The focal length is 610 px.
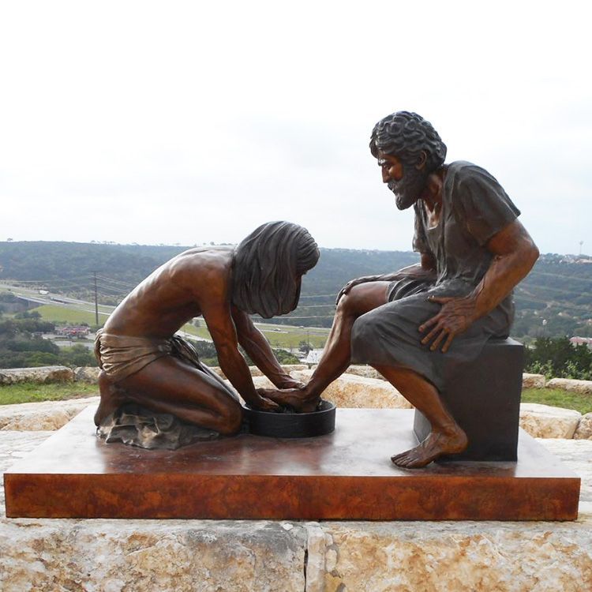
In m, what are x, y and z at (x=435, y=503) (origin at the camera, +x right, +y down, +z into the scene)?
(0.64, 0.96, 2.80)

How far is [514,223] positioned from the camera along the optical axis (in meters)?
2.83

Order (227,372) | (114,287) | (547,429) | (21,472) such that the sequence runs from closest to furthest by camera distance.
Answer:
1. (21,472)
2. (227,372)
3. (547,429)
4. (114,287)

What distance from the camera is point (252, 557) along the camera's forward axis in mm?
2627

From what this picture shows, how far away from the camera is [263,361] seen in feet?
12.2

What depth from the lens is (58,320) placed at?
12.9 metres

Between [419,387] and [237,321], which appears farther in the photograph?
[237,321]

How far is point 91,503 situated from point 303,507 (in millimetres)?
971

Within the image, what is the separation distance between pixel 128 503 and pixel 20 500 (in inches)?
19.4

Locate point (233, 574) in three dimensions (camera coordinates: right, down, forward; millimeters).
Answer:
(-272, 1206, 2635)

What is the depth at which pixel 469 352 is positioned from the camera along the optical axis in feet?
9.59

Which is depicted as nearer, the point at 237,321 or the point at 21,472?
the point at 21,472

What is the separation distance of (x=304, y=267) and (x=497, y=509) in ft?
4.98

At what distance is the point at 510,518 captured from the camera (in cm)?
281

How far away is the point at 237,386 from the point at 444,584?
1.44 m

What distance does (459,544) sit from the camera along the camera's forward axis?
8.66 feet

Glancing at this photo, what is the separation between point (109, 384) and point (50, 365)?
22.1 feet

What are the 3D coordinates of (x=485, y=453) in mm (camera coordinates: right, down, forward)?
(946, 788, 3043)

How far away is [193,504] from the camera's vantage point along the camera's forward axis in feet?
9.16

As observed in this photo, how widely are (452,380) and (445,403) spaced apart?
0.41ft

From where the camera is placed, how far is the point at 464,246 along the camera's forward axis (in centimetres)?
297

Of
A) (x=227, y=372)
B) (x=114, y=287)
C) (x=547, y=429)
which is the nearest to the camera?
(x=227, y=372)

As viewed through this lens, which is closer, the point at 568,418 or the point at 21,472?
the point at 21,472
